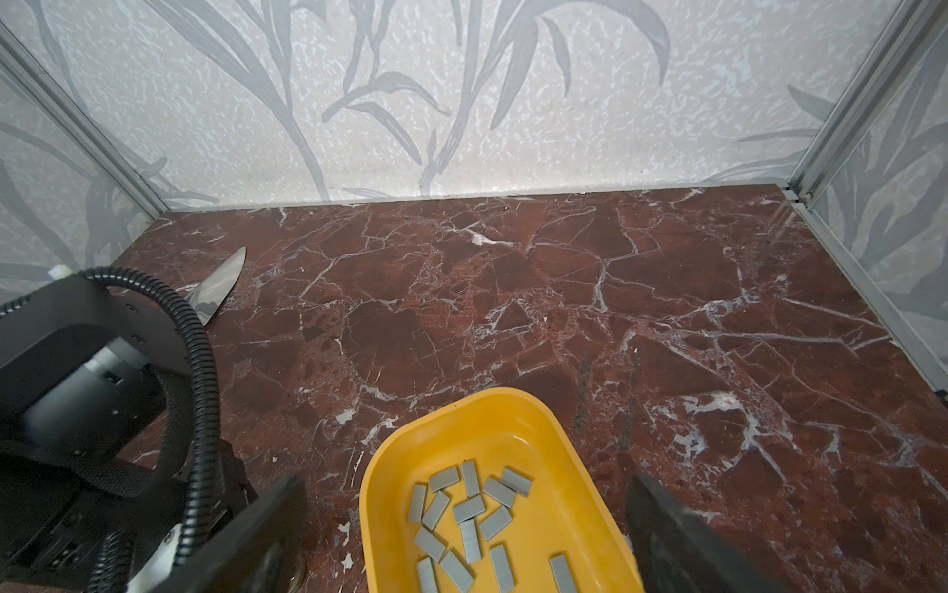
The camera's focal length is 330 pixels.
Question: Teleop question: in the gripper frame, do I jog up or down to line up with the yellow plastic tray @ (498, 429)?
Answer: You'd move down.

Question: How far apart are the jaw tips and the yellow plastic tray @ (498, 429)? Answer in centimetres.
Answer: 23.8cm in a straight line.

